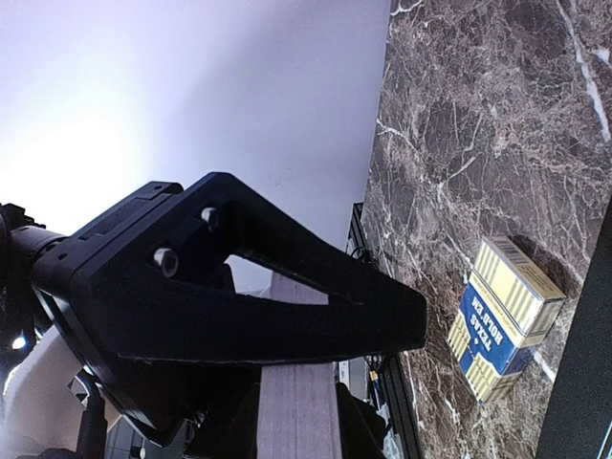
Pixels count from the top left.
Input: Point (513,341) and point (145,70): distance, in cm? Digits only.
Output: 56
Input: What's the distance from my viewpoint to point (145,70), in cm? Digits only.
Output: 44
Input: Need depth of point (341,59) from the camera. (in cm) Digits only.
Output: 45
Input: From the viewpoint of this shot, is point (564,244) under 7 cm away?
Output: no
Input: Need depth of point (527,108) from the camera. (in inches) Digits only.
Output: 6
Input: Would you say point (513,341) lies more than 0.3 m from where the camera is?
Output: no
